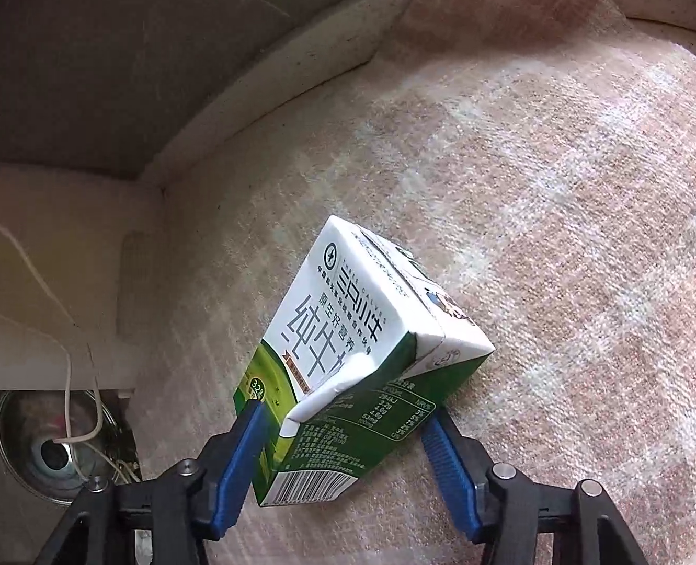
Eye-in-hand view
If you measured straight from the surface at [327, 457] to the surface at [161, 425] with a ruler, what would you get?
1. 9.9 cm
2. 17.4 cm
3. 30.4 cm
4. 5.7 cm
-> 3
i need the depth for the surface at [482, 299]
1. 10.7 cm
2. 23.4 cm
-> 1
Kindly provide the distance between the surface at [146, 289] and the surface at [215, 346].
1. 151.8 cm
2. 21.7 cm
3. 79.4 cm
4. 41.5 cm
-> 2
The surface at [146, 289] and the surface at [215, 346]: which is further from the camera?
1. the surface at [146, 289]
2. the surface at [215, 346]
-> 1
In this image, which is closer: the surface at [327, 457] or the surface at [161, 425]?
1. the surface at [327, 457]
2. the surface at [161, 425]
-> 1
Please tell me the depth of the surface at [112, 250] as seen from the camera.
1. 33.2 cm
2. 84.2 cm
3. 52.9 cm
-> 1
